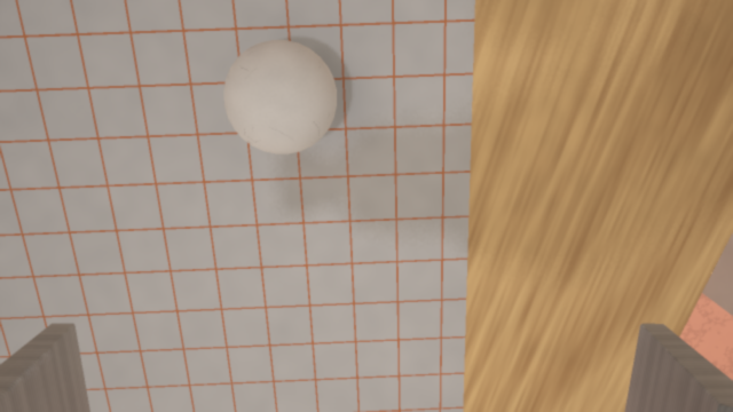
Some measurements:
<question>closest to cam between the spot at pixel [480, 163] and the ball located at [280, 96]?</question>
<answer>the ball located at [280, 96]</answer>
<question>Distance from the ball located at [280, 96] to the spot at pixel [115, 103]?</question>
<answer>8.7 cm</answer>
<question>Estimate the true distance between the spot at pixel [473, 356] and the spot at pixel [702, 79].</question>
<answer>16.4 cm</answer>
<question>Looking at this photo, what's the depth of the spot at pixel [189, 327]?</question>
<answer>25.9 cm</answer>
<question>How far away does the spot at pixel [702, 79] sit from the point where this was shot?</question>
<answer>22.7 cm</answer>
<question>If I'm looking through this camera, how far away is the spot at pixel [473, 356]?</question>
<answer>26.9 cm</answer>
